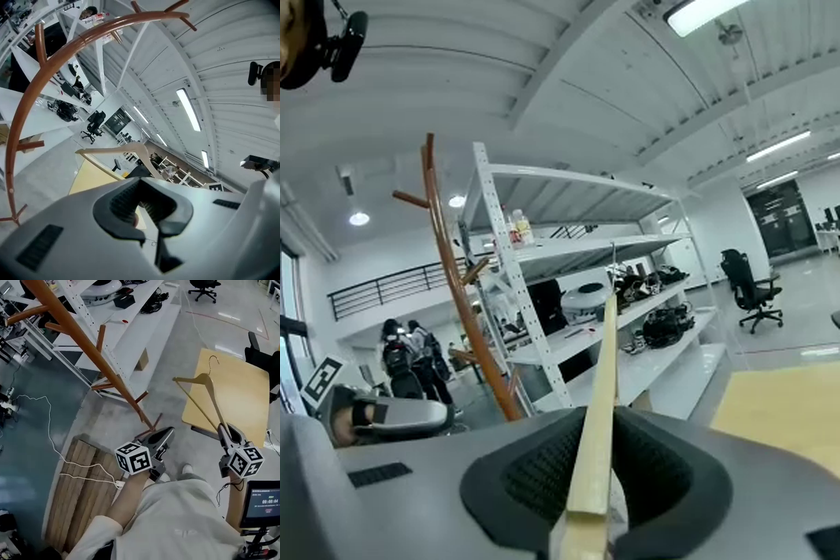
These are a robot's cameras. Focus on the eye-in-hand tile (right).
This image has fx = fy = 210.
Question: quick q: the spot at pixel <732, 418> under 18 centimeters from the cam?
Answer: No

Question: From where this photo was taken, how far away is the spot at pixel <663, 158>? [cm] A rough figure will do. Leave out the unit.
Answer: 284

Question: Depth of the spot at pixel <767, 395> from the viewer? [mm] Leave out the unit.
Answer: 359

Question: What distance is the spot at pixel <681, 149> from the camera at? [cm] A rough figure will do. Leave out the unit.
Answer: 265

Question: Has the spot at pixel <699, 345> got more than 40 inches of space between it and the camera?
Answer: Yes

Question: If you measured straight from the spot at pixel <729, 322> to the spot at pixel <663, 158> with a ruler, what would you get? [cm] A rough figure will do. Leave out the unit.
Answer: 281

